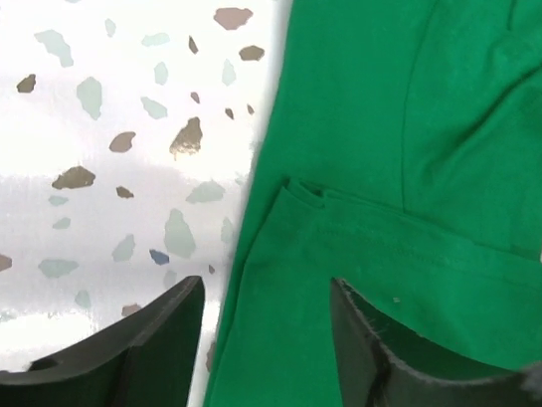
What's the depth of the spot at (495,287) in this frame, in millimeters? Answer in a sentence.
From the lens, the spot at (495,287) is about 261 millimeters away.
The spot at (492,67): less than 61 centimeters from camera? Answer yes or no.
Yes.
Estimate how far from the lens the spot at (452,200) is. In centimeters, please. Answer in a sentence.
From the viewpoint of this photo, the spot at (452,200) is 25.0 centimeters away.
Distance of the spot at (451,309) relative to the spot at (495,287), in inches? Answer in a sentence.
The actual distance between the spot at (495,287) and the spot at (451,309) is close to 1.6 inches.
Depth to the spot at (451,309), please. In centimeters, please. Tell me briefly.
The depth of the spot at (451,309) is 25.0 centimeters.
